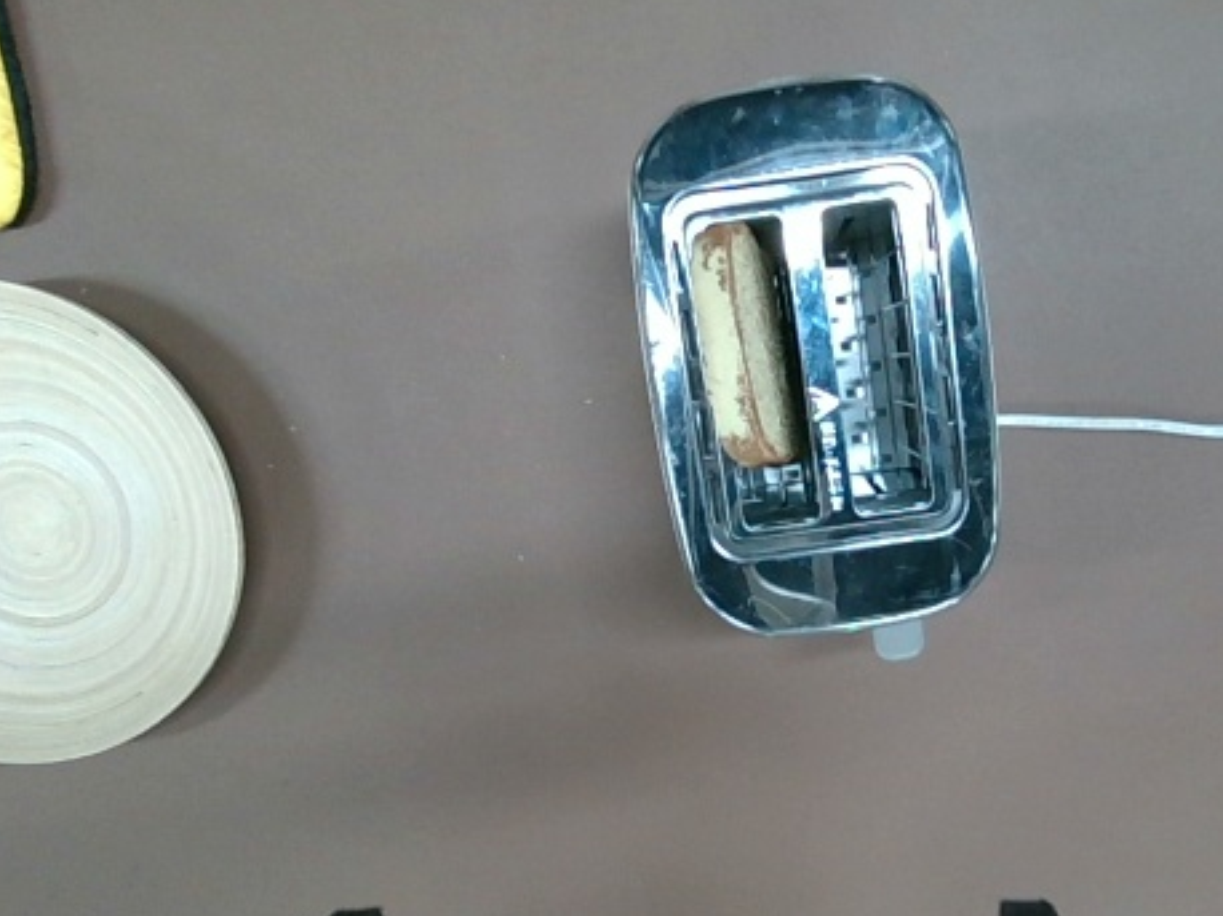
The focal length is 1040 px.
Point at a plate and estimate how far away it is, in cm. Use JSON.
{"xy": [73, 516], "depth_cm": 65.6}
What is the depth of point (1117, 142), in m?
0.623
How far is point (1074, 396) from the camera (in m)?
0.648
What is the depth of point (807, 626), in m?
0.494
